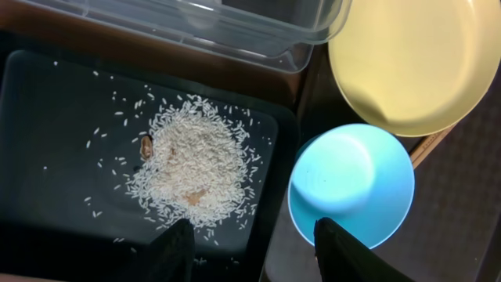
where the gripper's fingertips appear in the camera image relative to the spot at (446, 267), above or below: above
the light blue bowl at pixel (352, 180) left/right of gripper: right
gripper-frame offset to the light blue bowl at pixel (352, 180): right 10.8 cm, down 8.4 cm and forward 15.5 cm
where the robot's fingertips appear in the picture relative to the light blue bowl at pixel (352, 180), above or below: below
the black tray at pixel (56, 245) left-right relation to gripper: left
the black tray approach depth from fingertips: 10.2 cm
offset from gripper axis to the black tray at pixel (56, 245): left 18.8 cm and down 12.4 cm
